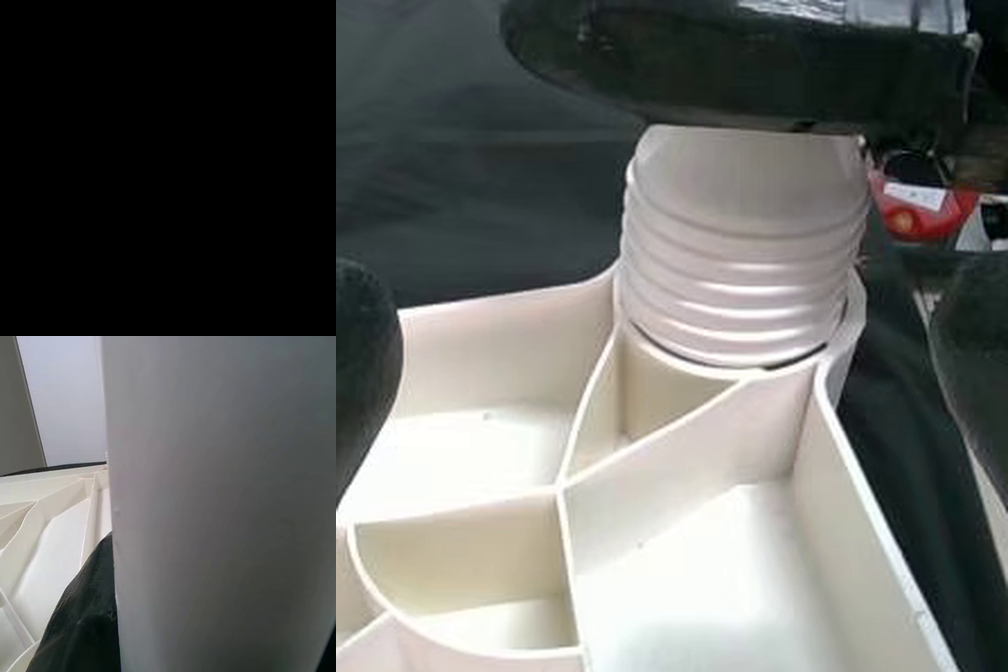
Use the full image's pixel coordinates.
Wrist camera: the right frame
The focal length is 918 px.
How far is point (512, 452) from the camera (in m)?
0.209
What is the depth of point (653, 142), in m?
0.186
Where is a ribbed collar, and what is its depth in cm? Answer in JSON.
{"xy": [738, 264], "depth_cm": 18.0}
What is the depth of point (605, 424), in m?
0.199
